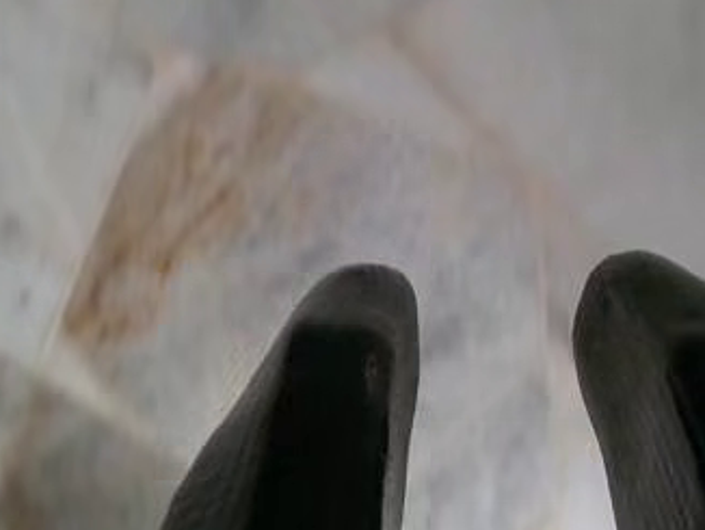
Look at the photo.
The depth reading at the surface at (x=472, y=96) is 66.4 cm.
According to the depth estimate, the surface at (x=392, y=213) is 68.5 cm from the camera.
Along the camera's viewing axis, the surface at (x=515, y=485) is 65.9 cm out.
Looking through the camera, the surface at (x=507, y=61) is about 65.6 cm away.
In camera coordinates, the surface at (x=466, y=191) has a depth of 66.7 cm.
